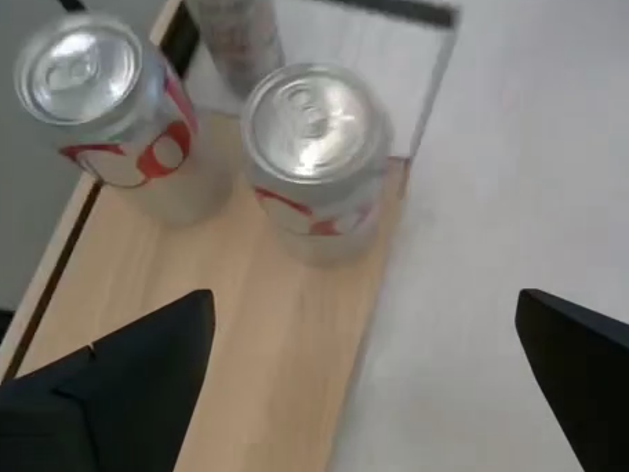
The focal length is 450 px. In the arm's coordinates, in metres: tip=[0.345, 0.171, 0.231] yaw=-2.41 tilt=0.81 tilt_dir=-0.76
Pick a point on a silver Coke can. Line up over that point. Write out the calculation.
Silver Coke can: pixel (228, 4)
Spot straight below the gripper: (368, 398)
Error right in the image: about -0.077 m
Error up in the image: about 0.214 m
Image right, in the arm's axes = (cos(yaw), sin(yaw)) = (cos(-2.41), sin(-2.41)) = (-0.744, -0.668)
Image up, in the arm's axes = (-sin(yaw), cos(yaw)) = (0.668, -0.744)
Move = error right * image right + error up * image up = -0.077 * (-0.744, -0.668) + 0.214 * (0.668, -0.744) = (0.200, -0.108) m
Target = tip + move = (0.345, 0.171) + (0.200, -0.108) = (0.545, 0.063) m
Distance to move = sqrt(0.200^2 + (-0.108)^2) = 0.227 m
Lined up already (within 0.02 m)? 0.227 >= 0.02, so no
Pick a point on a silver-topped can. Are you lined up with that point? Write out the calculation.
Silver-topped can: pixel (316, 126)
Spot straight below the gripper: (368, 398)
Error right in the image: about -0.016 m
Error up in the image: about 0.079 m
Image right, in the arm's axes = (cos(yaw), sin(yaw)) = (cos(-2.41), sin(-2.41)) = (-0.744, -0.668)
Image up, in the arm's axes = (-sin(yaw), cos(yaw)) = (0.668, -0.744)
Move = error right * image right + error up * image up = -0.016 * (-0.744, -0.668) + 0.079 * (0.668, -0.744) = (0.065, -0.048) m
Target = tip + move = (0.345, 0.171) + (0.065, -0.048) = (0.410, 0.123) m
Distance to move = sqrt(0.065^2 + (-0.048)^2) = 0.081 m
Lined up (within 0.02 m)? 0.081 >= 0.02, so no
